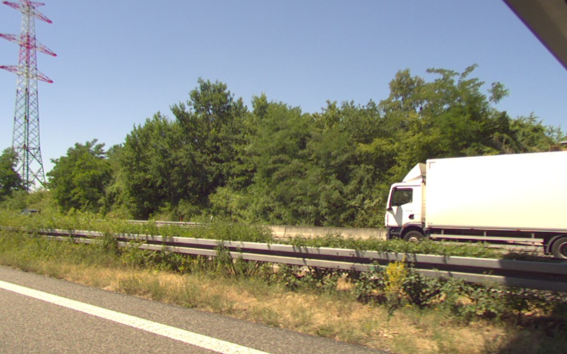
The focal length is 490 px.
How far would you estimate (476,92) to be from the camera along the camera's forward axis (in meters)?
31.8

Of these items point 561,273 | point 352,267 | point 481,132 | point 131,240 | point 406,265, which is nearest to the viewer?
point 561,273

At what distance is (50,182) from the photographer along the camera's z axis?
2419 inches

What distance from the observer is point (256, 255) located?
815 cm

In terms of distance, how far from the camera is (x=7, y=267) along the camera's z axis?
36.8 ft

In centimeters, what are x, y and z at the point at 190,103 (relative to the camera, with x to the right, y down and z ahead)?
(-914, -696, 4771)

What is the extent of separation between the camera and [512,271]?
5.76 metres

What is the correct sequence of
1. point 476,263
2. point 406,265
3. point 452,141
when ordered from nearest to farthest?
point 476,263
point 406,265
point 452,141

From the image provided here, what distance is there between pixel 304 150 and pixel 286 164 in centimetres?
436

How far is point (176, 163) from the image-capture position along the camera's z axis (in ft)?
158

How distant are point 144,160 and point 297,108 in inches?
811

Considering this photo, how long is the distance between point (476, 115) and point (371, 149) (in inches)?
269

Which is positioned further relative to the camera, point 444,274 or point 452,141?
point 452,141

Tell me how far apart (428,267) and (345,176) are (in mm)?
28334

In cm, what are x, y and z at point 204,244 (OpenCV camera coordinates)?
(-147, 123, 904)

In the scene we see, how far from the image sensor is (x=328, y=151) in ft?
111

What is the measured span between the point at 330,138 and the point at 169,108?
17.9 m

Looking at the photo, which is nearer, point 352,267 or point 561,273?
point 561,273

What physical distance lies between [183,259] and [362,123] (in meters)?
27.1

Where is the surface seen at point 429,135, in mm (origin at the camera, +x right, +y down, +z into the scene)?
(9580, -2679, 32979)

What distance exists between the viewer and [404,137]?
107 ft

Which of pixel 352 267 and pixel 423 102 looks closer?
pixel 352 267

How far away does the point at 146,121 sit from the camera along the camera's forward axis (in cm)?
5301
